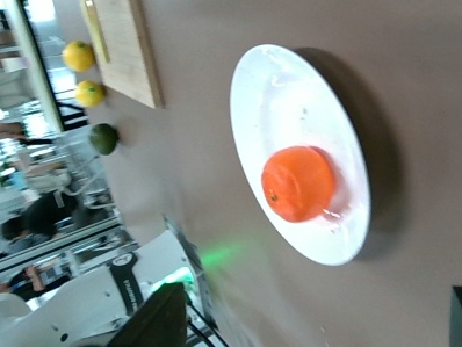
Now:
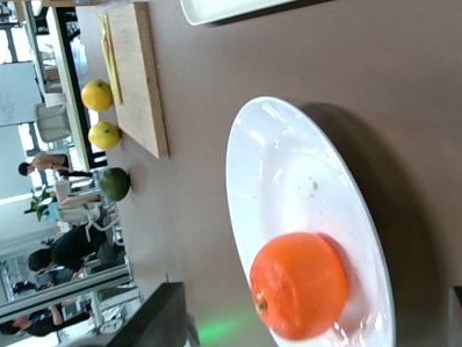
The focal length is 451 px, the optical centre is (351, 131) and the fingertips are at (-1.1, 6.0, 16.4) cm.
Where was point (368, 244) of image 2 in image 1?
[349, 148]
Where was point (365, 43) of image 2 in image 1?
[338, 2]
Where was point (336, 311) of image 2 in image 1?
[326, 199]
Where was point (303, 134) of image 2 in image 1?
[296, 71]
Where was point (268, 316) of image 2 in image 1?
[278, 204]
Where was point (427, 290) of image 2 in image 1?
[392, 176]
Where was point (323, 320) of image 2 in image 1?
[318, 204]
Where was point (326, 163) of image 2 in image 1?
[315, 92]
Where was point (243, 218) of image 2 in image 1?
[247, 144]
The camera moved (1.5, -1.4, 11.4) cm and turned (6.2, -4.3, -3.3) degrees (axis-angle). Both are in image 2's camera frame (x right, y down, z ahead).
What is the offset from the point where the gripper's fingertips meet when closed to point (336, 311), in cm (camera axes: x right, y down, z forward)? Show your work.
In image 1: (326, 199)
Lens distortion: small
With the camera's turn undone = (326, 199) rotated by (-6.2, 4.3, 3.3) degrees = (354, 249)
Disparity in y = 249 - 311 = -62 px
Pixels from centre = 249 - 131 = 118 px
Depth = (focal length * move down - pixels from centre * move ahead) / disparity = (451 * (-1.4) - 118 * 11.4) / (-62) = (-631.4 - 1345.2) / (-62) = -1976.6 / (-62) = 31.9 cm
Right of the camera = (x - centre x) * depth / focal length = (336 - 351) * 31.9 / 451 = -1.1 cm
Down from the camera = (y - centre y) * depth / focal length = (311 - 131) * 31.9 / 451 = 12.7 cm
From the fingertips = (right, down, depth) - fingertips = (-1.1, 12.7, 31.9) - (-1.1, 6.0, 16.4) = (0.0, 6.7, 15.5) cm
Would closing now pinch that exact spot? no
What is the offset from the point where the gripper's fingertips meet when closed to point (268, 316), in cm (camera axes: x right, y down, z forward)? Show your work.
In image 1: (278, 204)
Lens distortion: small
With the camera's turn undone = (278, 204) rotated by (-6.2, 4.3, 3.3) degrees = (306, 251)
Disparity in y = 251 - 316 = -65 px
Pixels from centre = 251 - 131 = 120 px
Depth = (focal length * move down - pixels from centre * move ahead) / disparity = (451 * (-1.4) - 120 * 11.4) / (-65) = (-631.4 - 1368) / (-65) = -1999.4 / (-65) = 30.8 cm
Right of the camera = (x - centre x) * depth / focal length = (268 - 351) * 30.8 / 451 = -5.7 cm
Down from the camera = (y - centre y) * depth / focal length = (316 - 131) * 30.8 / 451 = 12.6 cm
From the fingertips = (right, down, depth) - fingertips = (-5.7, 12.6, 30.8) - (-1.1, 6.0, 16.4) = (-4.6, 6.6, 14.4) cm
Would closing now pinch that exact spot? no
